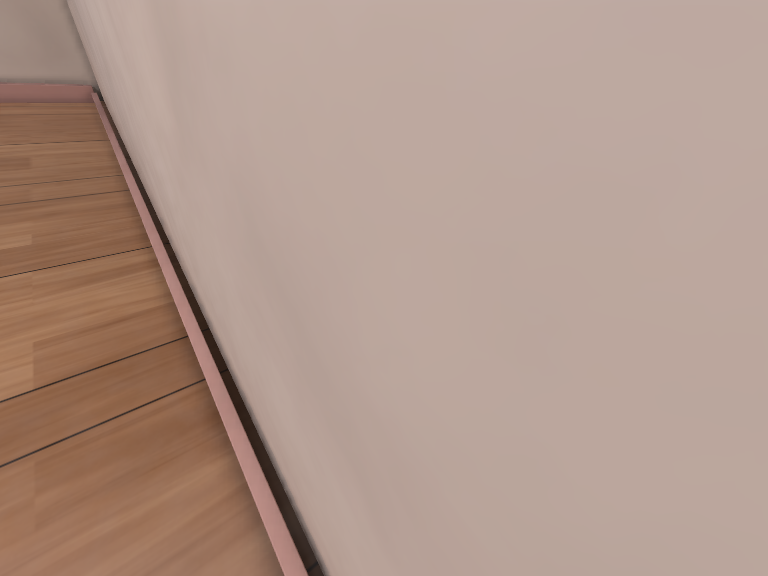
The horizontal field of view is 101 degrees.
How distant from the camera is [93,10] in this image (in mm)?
546

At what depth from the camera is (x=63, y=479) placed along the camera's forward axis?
1.621ft

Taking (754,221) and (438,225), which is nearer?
(754,221)

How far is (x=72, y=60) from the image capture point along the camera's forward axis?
1.624m

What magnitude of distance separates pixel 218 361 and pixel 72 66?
2038 millimetres

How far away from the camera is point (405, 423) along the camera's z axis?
0.351 ft

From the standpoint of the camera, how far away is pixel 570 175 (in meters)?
0.044

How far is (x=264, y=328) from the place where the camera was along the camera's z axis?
243 millimetres

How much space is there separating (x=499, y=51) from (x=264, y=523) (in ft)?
1.903

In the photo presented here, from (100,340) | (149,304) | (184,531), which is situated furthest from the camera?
(149,304)

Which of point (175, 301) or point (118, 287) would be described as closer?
point (175, 301)

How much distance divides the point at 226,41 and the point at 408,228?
12.0 centimetres

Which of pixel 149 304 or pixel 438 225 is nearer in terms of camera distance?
pixel 438 225

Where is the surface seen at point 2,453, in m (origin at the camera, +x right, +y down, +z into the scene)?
(-0.610, 0.264, 0.507)

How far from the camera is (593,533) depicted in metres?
0.060

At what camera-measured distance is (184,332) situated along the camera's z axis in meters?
0.727

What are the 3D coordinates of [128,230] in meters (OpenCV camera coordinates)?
(-0.780, -0.176, 0.969)

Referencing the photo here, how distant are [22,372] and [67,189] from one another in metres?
0.791

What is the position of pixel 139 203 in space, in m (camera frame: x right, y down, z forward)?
(-0.769, -0.266, 0.997)

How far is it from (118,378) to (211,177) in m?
0.622

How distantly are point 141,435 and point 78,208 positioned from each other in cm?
87.9

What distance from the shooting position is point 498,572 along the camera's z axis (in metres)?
0.090

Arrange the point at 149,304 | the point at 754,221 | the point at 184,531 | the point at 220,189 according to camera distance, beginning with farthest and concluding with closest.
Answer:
the point at 149,304, the point at 184,531, the point at 220,189, the point at 754,221
